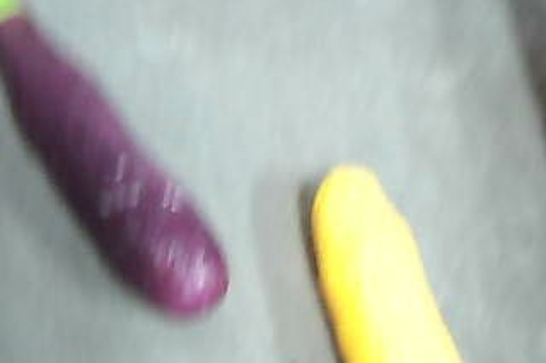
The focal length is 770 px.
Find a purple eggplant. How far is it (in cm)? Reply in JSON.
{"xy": [139, 215], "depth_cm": 28.8}
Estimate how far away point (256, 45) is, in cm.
38.8
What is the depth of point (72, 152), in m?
0.295
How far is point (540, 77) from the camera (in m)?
0.474
